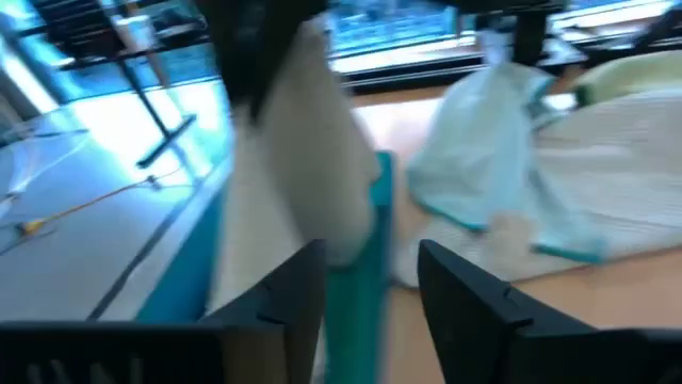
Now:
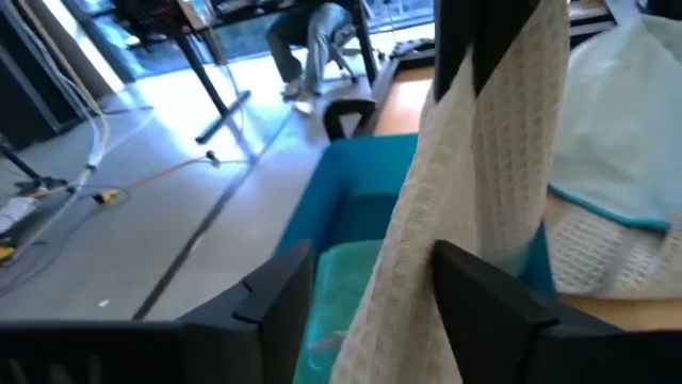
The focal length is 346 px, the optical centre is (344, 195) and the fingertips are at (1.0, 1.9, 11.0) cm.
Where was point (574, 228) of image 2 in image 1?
[434, 234]
